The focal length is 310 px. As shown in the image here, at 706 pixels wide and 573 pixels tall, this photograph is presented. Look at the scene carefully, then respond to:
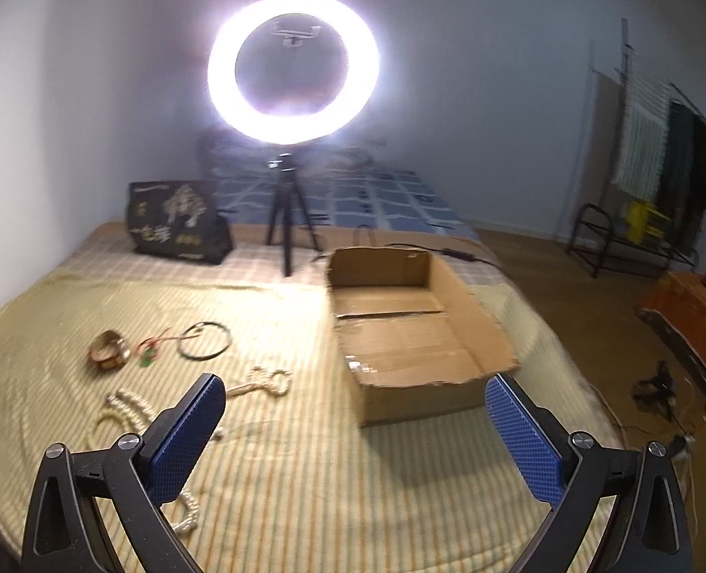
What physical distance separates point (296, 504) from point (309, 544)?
0.037 meters

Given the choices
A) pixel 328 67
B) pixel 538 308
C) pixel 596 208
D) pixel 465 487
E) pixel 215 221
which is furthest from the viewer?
pixel 596 208

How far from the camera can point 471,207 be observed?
5.919ft

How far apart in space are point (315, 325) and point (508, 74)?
1.869 m

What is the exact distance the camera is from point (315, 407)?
0.288 metres

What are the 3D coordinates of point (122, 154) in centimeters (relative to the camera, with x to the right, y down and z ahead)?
(-65.6, -37.3, 63.8)

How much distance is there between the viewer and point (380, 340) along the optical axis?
37.6cm

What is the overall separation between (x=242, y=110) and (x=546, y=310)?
1.263 m

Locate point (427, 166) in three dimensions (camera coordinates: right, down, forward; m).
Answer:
(0.436, -0.702, 1.675)

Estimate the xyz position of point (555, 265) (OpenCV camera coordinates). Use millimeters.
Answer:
(1159, -119, 1503)

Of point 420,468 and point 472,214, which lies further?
point 472,214

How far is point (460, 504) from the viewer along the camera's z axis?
0.661 ft

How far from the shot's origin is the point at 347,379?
305 millimetres

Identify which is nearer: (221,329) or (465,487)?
(465,487)

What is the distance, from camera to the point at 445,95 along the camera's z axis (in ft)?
4.753

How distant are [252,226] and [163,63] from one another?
730mm

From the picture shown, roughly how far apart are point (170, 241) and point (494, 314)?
575 millimetres

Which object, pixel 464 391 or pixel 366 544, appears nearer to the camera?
pixel 366 544

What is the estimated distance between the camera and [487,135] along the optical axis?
155.9cm

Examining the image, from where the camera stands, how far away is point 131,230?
50.7 centimetres

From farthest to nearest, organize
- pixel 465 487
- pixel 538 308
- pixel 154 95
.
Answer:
pixel 538 308
pixel 154 95
pixel 465 487

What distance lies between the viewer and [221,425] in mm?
255

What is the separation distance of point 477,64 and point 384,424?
187.9cm
